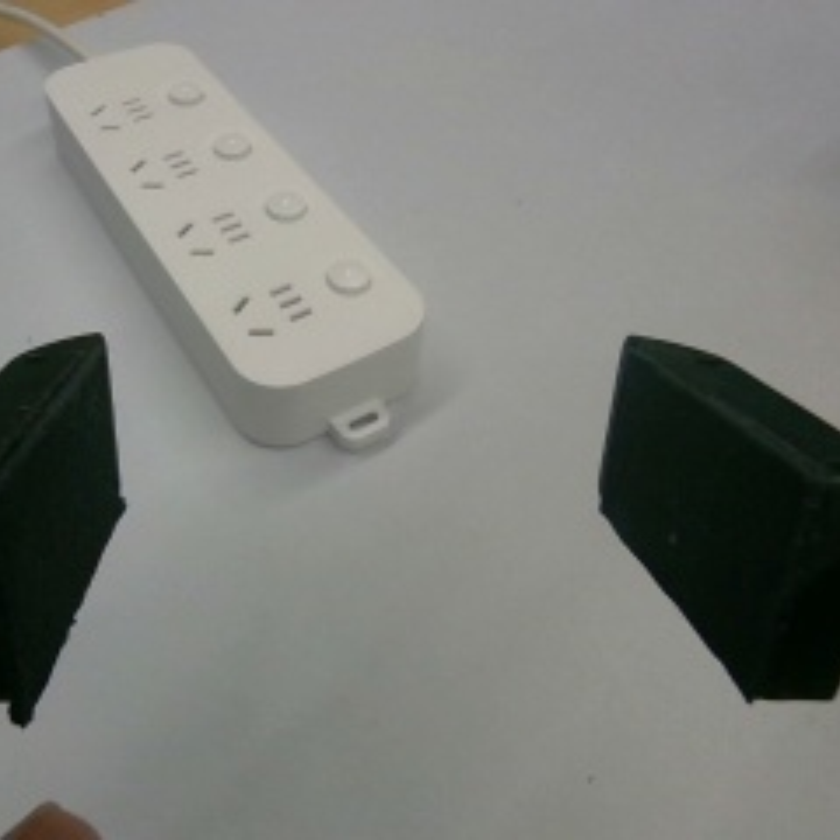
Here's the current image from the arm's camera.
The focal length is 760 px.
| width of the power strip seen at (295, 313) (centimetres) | 7.2 |
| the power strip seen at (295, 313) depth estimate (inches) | 9.6 |
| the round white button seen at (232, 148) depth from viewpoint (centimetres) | 29.3 |
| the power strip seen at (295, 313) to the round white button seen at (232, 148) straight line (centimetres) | 8.9 |
